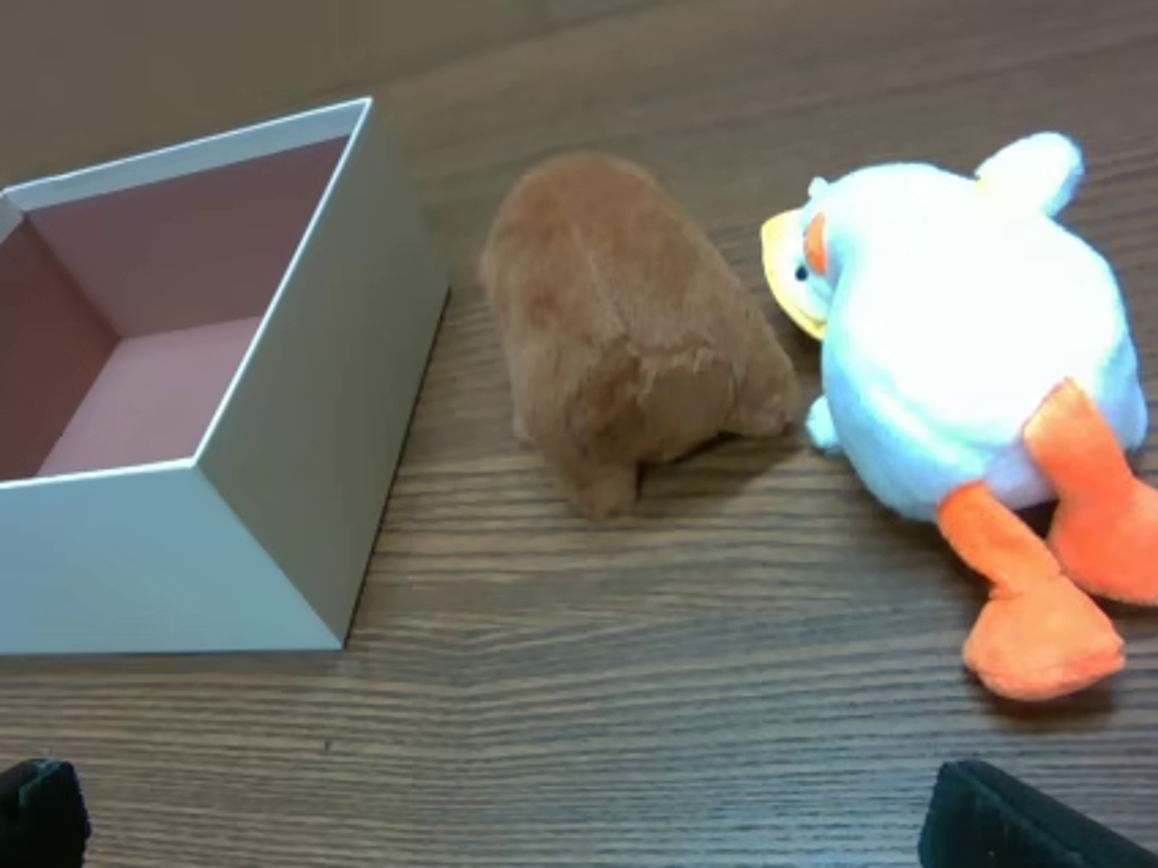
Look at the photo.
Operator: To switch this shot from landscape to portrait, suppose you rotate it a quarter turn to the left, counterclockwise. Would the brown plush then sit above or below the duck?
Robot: Below
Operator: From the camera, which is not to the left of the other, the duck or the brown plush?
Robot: The duck
